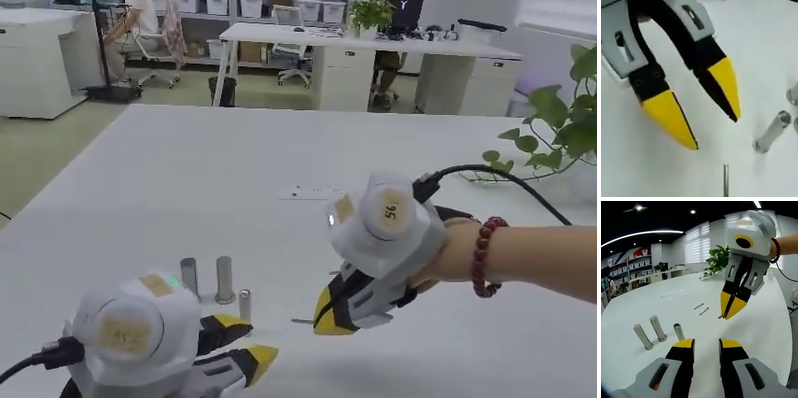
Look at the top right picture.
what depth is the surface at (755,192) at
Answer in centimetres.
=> 17.5 cm
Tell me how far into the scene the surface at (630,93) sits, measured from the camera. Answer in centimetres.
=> 23.3 cm
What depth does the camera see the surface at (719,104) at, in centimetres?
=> 15.9 cm
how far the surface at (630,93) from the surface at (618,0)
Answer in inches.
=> 4.9 in
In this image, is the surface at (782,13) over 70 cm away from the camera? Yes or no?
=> no
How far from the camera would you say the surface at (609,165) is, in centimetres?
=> 18.1 cm
